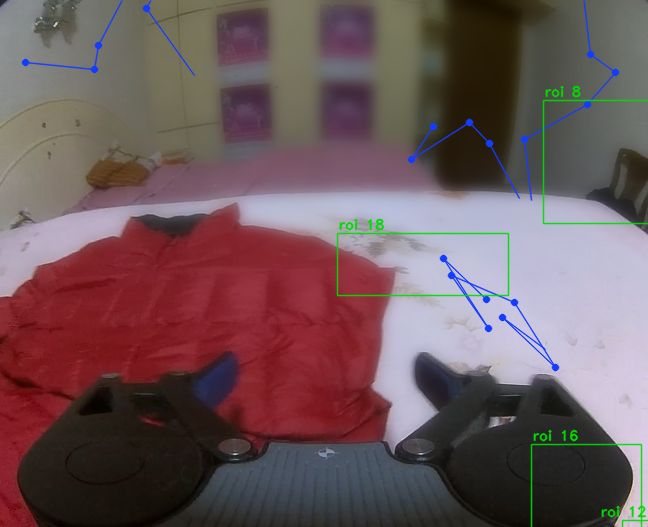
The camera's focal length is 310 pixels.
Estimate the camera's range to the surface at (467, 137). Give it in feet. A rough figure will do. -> 9 ft
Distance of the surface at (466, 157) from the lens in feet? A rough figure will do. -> 9 ft
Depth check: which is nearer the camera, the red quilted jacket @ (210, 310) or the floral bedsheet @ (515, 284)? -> the red quilted jacket
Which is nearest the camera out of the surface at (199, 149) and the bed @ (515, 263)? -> the bed @ (515, 263)
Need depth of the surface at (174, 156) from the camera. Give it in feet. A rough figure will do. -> 7 ft
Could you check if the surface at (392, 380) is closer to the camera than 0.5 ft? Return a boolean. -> false
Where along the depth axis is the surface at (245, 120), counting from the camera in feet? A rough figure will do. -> 7 ft
